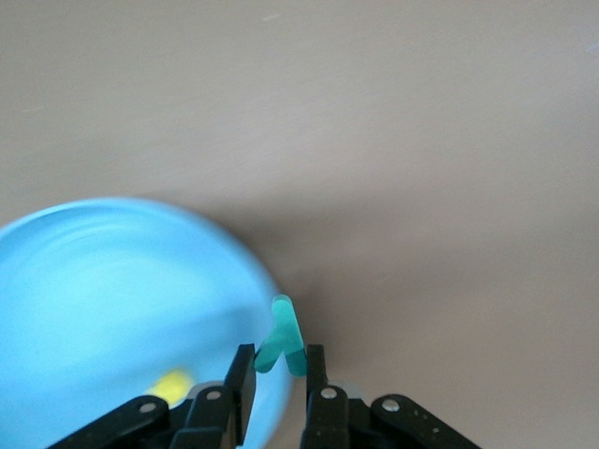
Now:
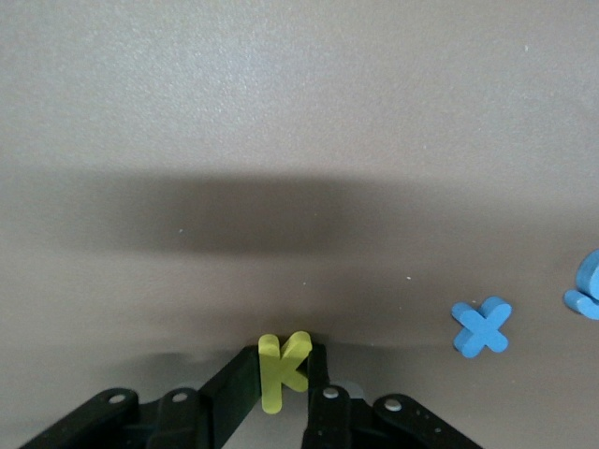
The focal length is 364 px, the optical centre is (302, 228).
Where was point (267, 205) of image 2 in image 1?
out of view
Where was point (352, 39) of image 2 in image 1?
out of view
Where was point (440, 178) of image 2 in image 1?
out of view
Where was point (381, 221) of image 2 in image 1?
out of view
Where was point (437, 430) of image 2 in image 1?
on the gripper
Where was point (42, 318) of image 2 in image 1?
[544, 339]
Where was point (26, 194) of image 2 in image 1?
[531, 281]
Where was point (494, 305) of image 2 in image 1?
out of view
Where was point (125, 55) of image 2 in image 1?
[562, 203]
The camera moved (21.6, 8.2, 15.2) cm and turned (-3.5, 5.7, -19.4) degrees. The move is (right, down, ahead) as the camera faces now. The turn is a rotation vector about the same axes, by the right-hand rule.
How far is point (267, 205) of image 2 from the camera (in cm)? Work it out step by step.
Match in image 1: out of view, so can't triangulate
Estimated depth: about 13.9 cm
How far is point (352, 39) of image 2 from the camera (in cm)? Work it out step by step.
Match in image 1: out of view, so can't triangulate
Estimated depth: about 13.0 cm
